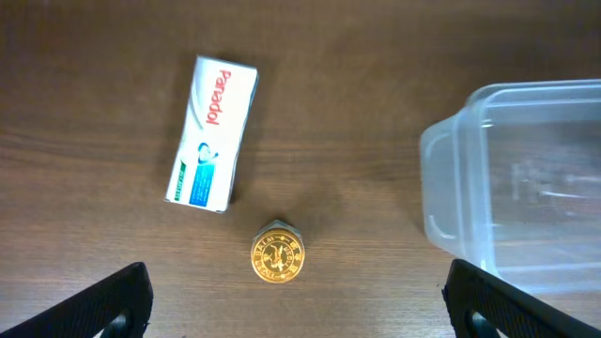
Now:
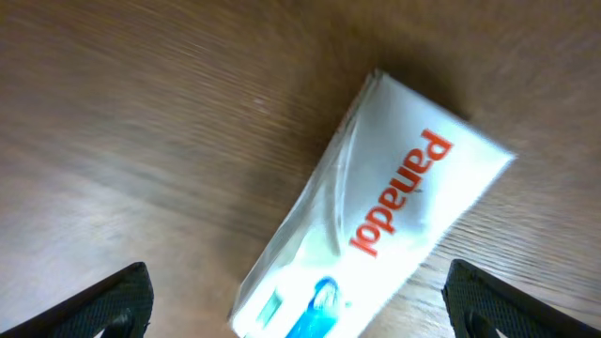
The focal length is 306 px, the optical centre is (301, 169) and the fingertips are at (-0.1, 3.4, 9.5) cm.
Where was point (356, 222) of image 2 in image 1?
[206, 112]
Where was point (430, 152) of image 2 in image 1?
[224, 76]
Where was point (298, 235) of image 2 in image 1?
[185, 129]
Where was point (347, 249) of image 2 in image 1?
[206, 125]
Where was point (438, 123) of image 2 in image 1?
[223, 66]
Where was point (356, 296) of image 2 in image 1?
[219, 148]
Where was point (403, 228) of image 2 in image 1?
[226, 109]
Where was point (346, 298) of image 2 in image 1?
[214, 151]
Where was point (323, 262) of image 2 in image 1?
[198, 135]
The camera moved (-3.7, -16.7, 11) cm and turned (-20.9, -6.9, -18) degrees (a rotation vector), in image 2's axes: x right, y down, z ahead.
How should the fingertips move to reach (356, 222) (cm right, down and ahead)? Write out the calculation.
In image 1: (206, 112)
Lens distortion: small
With the camera's turn undone = (206, 112) rotated by (20.9, 6.9, 18) degrees = (277, -39)
Parallax in y = -39 - 222 = -261 px
Pixels from centre = -39 - 169 = -208 px
Depth = (focal length * move down - pixels from centre * move ahead) / parallax = (306 * (-16.7) - (-208) * 11) / (-261) = (-5110.2 - (-2288)) / (-261) = -2822.2 / (-261) = 10.8 cm
Right of the camera = (x - centre x) * depth / focal length = (356 - 301) * 10.8 / 306 = 1.9 cm
Down from the camera = (y - centre y) * depth / focal length = (222 - 169) * 10.8 / 306 = 1.9 cm
Offset = (right, down, depth) - fingertips = (1.9, 1.9, 10.8) - (-0.1, 3.4, 9.5) = (2.0, -1.5, 1.3) cm
Between the fingers? no
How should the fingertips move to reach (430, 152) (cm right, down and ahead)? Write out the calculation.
In image 1: (224, 76)
Lens distortion: small
With the camera's turn undone = (224, 76) rotated by (20.9, 6.9, 18) degrees = (308, -82)
Parallax in y = -82 - 152 = -234 px
Pixels from centre = -82 - 169 = -251 px
Depth = (focal length * move down - pixels from centre * move ahead) / parallax = (306 * (-16.7) - (-251) * 11) / (-234) = (-5110.2 - (-2761)) / (-234) = -2349.2 / (-234) = 10.0 cm
Right of the camera = (x - centre x) * depth / focal length = (430 - 301) * 10.0 / 306 = 4.2 cm
Down from the camera = (y - centre y) * depth / focal length = (152 - 169) * 10.0 / 306 = -0.6 cm
Offset = (right, down, depth) - fingertips = (4.2, -0.6, 10.0) - (-0.1, 3.4, 9.5) = (4.3, -4.0, 0.5) cm
Between the fingers? no
